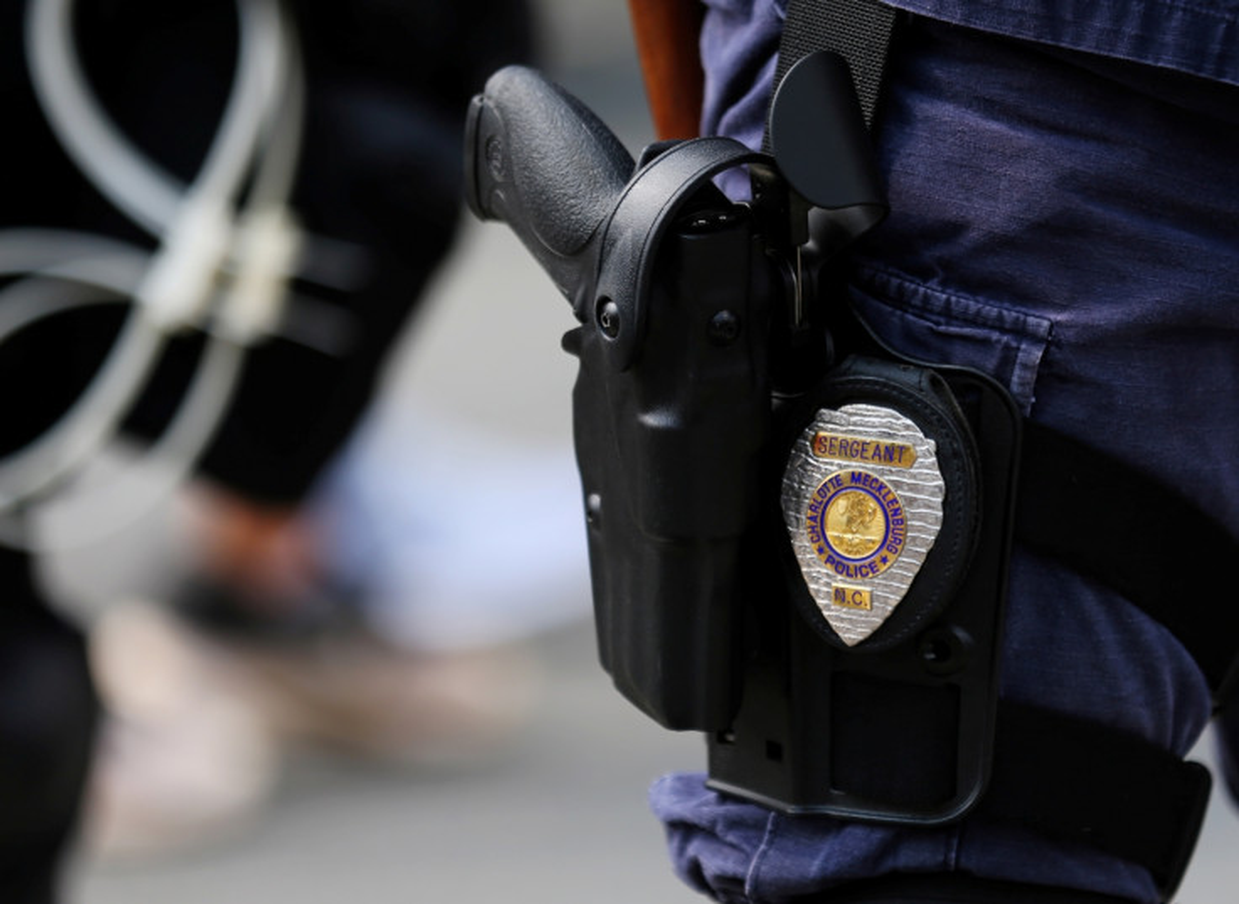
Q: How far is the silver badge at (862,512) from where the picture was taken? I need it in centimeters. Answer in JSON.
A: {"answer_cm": 87.8}
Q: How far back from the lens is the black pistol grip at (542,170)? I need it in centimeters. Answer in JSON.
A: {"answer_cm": 91.4}
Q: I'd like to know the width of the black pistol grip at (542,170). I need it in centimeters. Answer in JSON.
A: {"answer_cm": 5.1}
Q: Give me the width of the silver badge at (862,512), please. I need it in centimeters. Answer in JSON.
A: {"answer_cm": 4.8}
